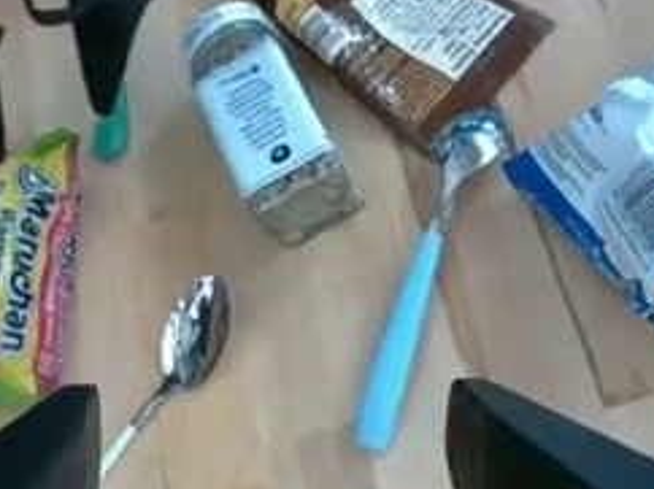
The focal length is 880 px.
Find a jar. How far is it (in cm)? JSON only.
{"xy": [271, 136], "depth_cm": 36.5}
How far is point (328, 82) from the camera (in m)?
0.410
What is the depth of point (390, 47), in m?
0.393
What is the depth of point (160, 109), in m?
0.450
